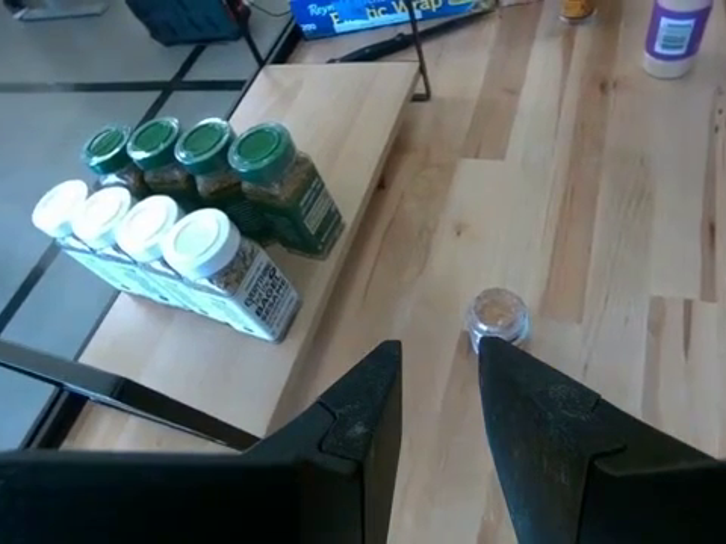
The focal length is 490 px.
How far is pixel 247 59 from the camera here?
7.390ft

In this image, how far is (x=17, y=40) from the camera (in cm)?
316.9

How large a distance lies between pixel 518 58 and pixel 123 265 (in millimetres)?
448

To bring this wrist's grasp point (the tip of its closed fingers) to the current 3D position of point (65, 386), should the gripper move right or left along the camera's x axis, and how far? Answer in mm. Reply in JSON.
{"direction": "left", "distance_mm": 159}

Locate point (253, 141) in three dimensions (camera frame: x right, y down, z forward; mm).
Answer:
(-73, -88, 332)

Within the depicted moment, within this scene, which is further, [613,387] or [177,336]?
[177,336]

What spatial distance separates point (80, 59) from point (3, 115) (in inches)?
19.51

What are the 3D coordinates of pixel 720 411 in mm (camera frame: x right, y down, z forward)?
(228, 89, 297)

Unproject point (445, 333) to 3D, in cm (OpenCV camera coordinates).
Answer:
(6.5, 4.8, 38.4)

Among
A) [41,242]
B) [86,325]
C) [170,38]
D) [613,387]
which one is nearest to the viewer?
[613,387]

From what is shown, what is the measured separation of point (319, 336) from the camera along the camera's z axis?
0.42 meters

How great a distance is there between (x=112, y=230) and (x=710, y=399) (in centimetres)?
40.7

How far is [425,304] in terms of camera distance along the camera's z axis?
40.3 cm

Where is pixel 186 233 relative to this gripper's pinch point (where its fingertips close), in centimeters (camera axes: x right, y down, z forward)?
(-12.3, -4.3, 19.6)

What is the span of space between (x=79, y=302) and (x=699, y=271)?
1833mm

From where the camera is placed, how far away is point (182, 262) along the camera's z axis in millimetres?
293

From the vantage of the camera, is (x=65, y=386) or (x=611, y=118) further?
(x=611, y=118)

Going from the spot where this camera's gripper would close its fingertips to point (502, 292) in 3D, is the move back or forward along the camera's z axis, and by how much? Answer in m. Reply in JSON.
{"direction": "forward", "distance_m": 0.215}

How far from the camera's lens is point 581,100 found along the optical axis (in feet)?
1.54

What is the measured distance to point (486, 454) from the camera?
0.33 metres

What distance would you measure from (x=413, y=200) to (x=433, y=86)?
0.16 meters

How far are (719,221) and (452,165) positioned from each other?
9.02 inches

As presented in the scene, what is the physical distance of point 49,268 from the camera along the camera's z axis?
1871 mm

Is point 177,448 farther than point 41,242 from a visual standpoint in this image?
No

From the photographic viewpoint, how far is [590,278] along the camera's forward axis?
14.60 inches

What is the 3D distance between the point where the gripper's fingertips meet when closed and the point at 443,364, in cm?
27.1

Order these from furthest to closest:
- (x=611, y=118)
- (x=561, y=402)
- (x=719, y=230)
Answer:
(x=611, y=118) > (x=719, y=230) > (x=561, y=402)
